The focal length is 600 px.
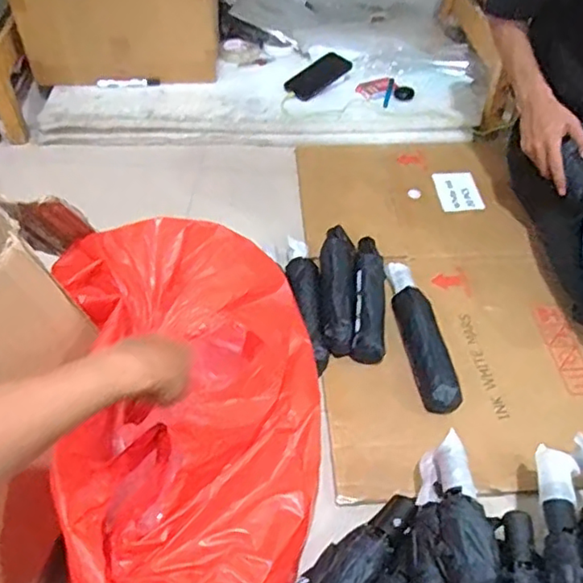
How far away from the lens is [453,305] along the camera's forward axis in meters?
1.062

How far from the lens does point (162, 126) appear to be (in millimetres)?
1350

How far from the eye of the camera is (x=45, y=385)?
447mm

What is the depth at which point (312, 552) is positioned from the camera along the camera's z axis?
77.7 centimetres

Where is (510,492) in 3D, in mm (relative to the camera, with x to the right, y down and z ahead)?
(304, 280, 841)

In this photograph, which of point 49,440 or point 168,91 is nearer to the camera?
point 49,440

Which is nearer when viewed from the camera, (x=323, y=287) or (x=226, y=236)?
(x=226, y=236)

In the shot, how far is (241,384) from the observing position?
683 millimetres

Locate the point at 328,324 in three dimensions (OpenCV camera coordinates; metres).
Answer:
(0.060, 0.053, 0.964)

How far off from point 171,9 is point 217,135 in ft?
0.976

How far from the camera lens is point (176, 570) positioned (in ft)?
2.025

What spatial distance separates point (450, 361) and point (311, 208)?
427 mm

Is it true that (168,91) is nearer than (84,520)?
No

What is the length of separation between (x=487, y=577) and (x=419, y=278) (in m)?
0.571

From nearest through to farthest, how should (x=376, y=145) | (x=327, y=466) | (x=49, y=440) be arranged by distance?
(x=49, y=440), (x=327, y=466), (x=376, y=145)

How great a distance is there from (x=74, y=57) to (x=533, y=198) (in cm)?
108.6

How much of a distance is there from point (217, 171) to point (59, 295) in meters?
0.662

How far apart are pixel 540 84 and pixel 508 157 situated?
10.35 inches

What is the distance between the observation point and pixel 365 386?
0.951 meters

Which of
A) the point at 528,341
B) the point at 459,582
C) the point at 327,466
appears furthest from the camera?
the point at 528,341

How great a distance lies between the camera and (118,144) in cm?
135.9

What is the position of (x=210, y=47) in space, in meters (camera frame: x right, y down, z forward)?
(-0.188, -0.565, 1.400)

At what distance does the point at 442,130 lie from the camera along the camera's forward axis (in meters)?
1.363
